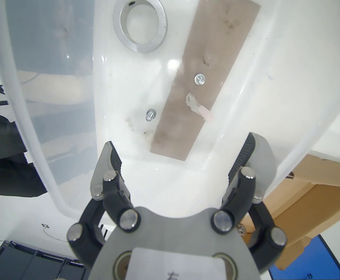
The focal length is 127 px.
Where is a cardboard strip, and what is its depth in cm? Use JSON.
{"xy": [212, 53], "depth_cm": 13.7}
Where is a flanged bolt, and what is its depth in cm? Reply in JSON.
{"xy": [199, 79], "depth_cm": 15.0}
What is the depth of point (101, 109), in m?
0.168
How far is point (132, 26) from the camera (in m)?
0.121
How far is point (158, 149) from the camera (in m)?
0.208
